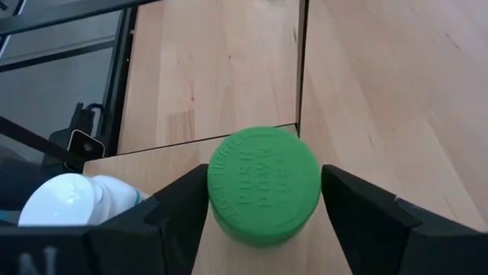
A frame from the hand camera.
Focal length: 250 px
Is the green bottle at pixel x=263, y=186 left or right of the gripper, and by how much? -> Left by 0.4 centimeters
Compute the depth of the green bottle at pixel x=263, y=186 in camera coordinates. -> About 8.9 centimeters
